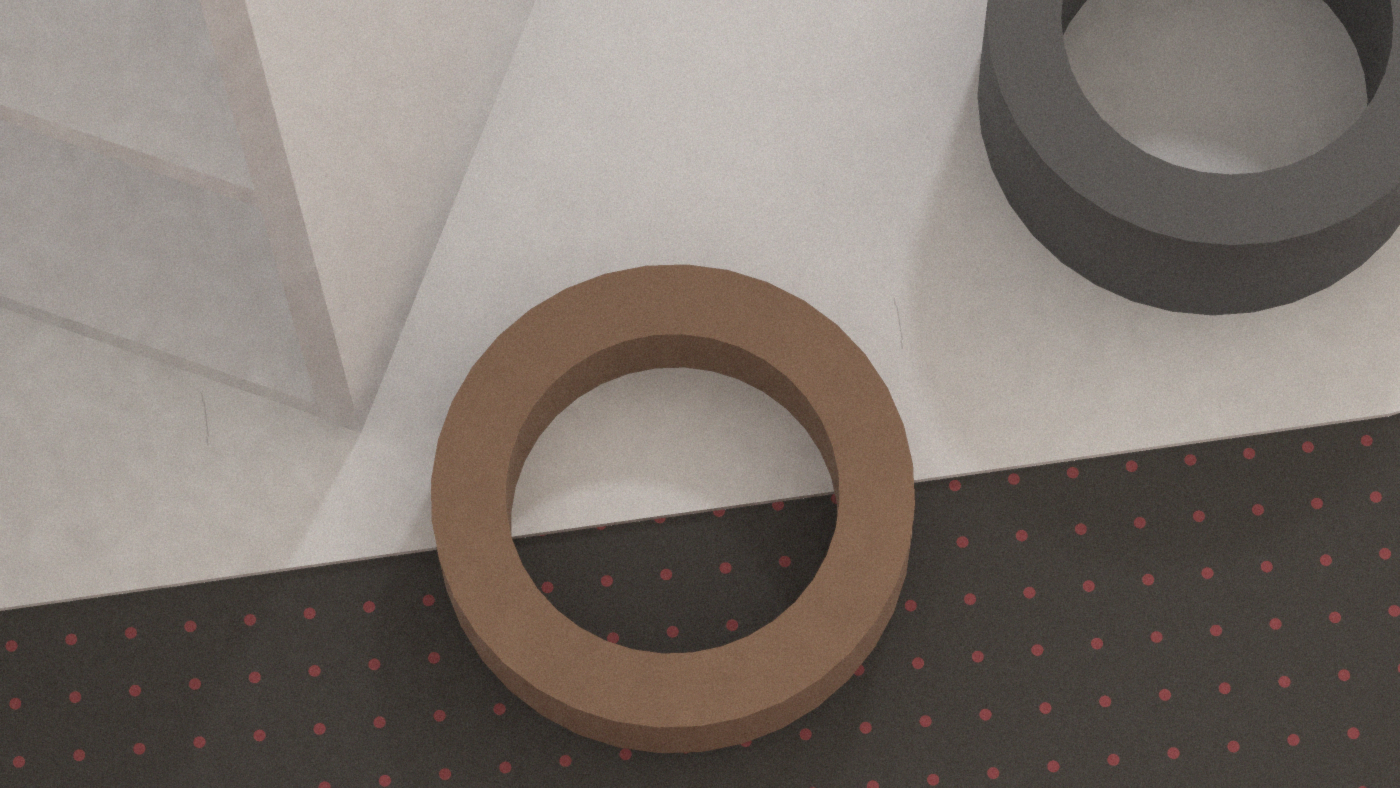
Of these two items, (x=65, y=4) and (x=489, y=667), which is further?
(x=489, y=667)

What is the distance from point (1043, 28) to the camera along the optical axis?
1.065 m

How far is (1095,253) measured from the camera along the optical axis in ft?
3.537

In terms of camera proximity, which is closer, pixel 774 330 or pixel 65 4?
pixel 65 4

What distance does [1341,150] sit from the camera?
1.054 m

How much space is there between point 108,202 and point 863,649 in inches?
8.19

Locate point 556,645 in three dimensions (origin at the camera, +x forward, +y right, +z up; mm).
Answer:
(1045, -32, -57)

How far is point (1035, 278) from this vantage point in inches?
43.17

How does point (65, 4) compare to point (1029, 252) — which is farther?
point (1029, 252)

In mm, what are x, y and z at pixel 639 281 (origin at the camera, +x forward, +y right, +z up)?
(1072, -14, 26)

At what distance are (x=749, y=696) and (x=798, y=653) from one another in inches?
0.58

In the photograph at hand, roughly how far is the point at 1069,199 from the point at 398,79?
6.43 inches

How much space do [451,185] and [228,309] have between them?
0.197 ft

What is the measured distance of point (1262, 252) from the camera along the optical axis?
105.4 centimetres

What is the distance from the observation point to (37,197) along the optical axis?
3.595ft

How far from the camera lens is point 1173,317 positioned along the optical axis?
1093 mm

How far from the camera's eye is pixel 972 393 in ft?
3.569

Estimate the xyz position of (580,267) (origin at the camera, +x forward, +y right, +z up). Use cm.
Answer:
(109.9, -2.8, 3.0)

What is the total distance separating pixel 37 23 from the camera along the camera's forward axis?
0.959m

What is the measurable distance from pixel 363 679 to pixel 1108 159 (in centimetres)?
20.8

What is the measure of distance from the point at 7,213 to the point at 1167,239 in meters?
0.272
